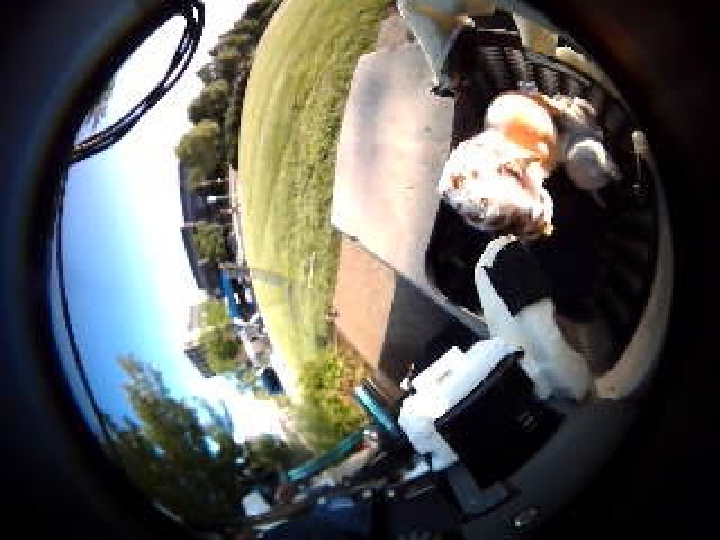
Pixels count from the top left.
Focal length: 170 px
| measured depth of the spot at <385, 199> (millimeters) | 409 |
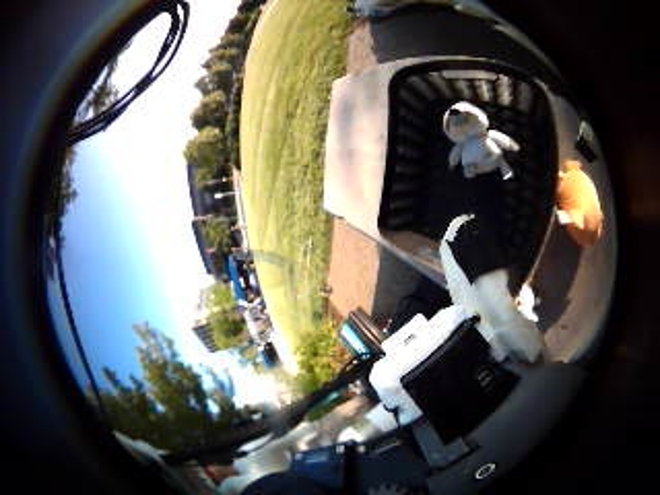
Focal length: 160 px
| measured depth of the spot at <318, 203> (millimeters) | 1829 |
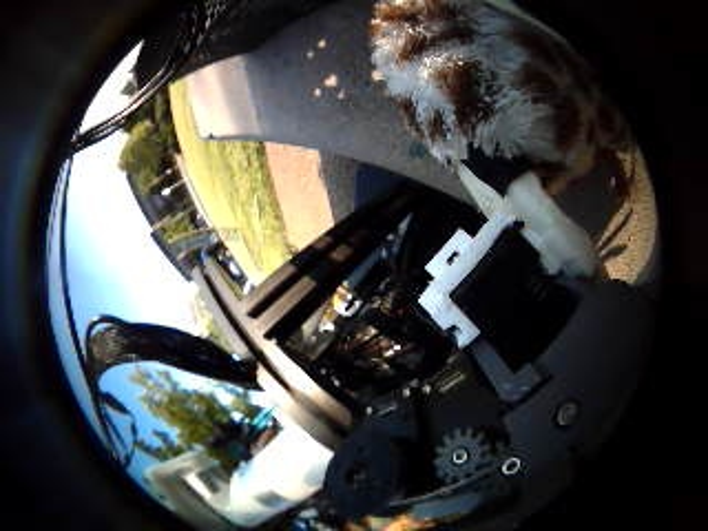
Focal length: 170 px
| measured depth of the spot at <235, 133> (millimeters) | 222 |
